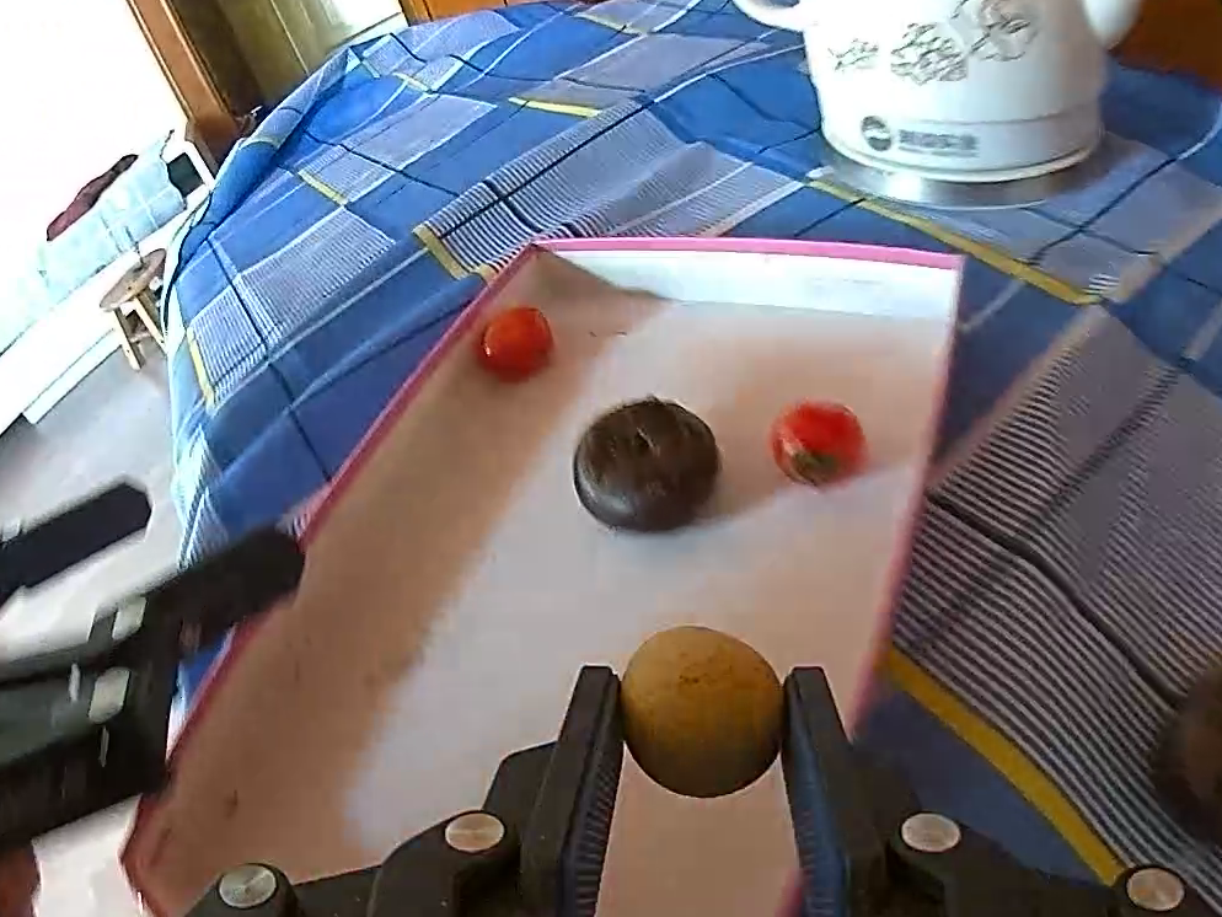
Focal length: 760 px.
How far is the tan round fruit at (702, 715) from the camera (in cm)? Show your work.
Physical span ≈ 2.7 cm
Opposite edges: (702, 627), (702, 798)
Span in pixels = 798 − 627 = 171 px
Depth = focal length × physical span ÷ span in pixels = 760 × 2.7 ÷ 171 = 12.0 cm
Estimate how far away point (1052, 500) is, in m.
0.206
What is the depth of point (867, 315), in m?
0.274
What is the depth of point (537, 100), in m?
0.529
